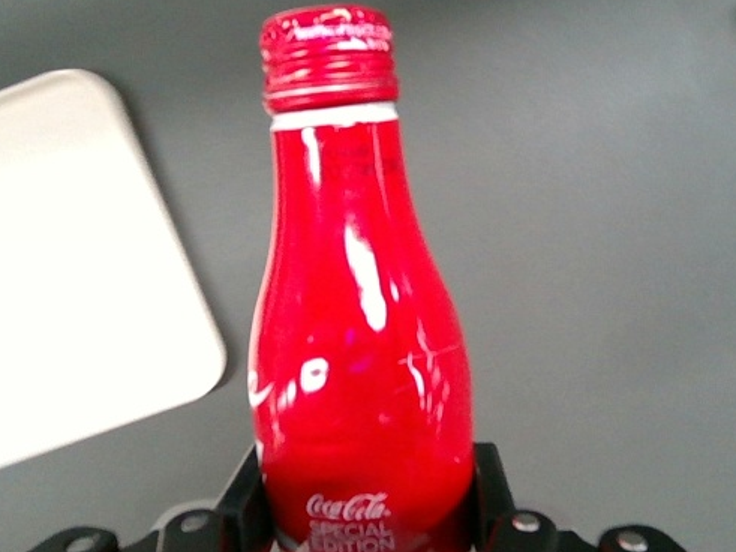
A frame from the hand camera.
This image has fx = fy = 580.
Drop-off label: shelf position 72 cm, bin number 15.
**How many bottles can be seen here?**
There is one bottle.

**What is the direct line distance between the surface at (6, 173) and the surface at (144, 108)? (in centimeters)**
roughly 12.2 cm

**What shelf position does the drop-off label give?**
The label gives a shelf position of 72 cm.

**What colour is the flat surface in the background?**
Grey

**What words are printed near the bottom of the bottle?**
Coca-Cola Special Edition

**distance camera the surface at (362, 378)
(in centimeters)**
roughly 11.0 cm

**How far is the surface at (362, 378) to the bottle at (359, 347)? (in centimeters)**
roughly 0.6 cm

